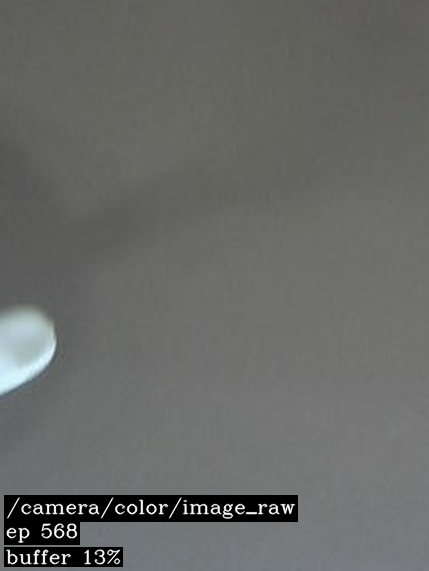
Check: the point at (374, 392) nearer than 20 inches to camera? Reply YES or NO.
YES
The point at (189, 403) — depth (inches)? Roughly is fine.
11 inches
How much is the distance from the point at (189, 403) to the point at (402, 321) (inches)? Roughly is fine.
3 inches
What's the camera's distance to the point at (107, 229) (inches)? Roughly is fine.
11 inches
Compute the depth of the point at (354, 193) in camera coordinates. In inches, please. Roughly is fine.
11 inches
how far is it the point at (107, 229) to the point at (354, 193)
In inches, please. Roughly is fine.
3 inches
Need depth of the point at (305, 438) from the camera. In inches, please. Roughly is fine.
11 inches
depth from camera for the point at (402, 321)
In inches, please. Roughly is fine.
11 inches
